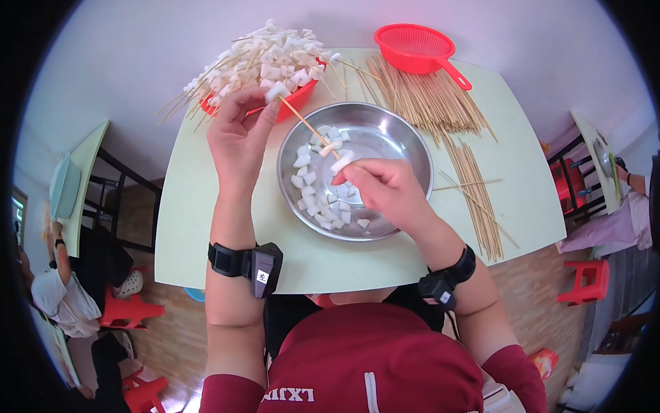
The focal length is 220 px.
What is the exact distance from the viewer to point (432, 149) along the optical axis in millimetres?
375

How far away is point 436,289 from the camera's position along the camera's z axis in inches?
8.63

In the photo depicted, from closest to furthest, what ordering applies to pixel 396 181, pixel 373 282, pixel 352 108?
1. pixel 396 181
2. pixel 373 282
3. pixel 352 108

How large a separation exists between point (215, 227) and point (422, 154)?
0.326 metres

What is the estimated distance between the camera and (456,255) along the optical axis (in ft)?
0.760

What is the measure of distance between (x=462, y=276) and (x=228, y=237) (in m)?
0.298

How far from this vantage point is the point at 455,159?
0.366 meters

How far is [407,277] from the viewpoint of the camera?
12.42 inches

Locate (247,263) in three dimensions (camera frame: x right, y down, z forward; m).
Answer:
(-0.100, 0.068, 0.239)

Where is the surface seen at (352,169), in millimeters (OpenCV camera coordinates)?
(24, -39, 226)

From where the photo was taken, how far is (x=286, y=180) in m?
0.331

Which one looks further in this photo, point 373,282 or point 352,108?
point 352,108

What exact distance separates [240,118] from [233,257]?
16.4 centimetres

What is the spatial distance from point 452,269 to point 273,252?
0.226 metres

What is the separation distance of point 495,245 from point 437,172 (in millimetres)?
184

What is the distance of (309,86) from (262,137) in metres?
0.172

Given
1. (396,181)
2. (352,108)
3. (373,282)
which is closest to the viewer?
(396,181)

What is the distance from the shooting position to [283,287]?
0.306 metres

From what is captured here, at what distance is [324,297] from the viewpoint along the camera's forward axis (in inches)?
36.26

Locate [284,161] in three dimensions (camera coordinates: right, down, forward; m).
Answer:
(-0.073, -0.071, 0.331)

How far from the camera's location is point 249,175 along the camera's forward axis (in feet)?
0.721
